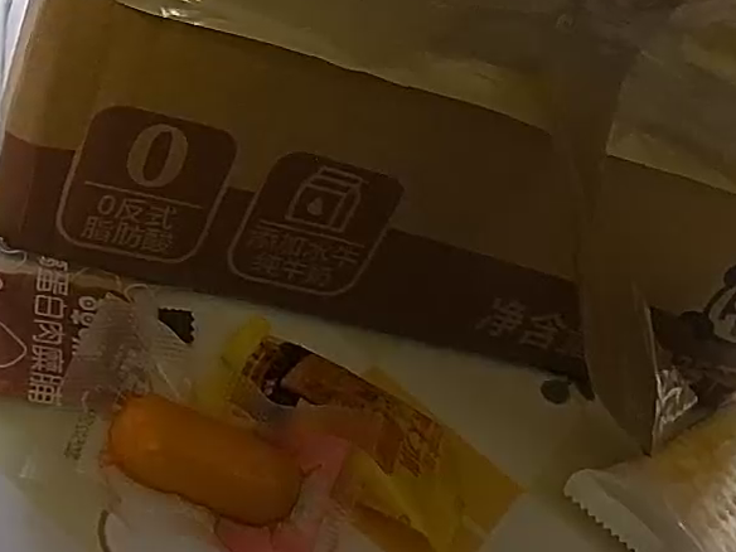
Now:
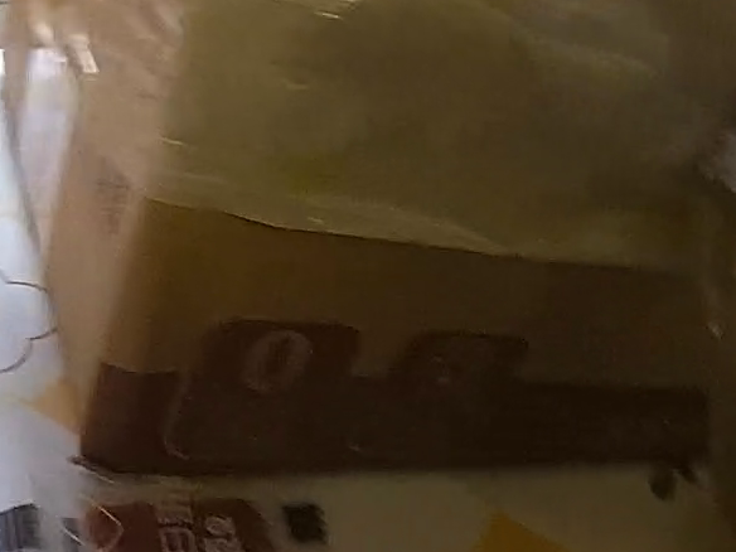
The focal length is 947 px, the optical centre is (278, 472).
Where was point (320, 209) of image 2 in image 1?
[194, 5]
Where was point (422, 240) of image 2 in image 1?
[286, 48]
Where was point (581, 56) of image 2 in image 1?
out of view
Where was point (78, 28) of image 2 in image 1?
out of view
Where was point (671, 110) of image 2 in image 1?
out of view
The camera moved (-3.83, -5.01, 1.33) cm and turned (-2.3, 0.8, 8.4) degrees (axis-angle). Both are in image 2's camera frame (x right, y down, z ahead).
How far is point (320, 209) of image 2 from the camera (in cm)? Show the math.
In image 1: (194, 5)
Lens distortion: too large to triangulate
Depth by eye ≈ 14.7 cm
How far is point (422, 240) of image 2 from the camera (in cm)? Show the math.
In image 1: (286, 48)
Lens distortion: too large to triangulate
Depth by eye ≈ 15.7 cm
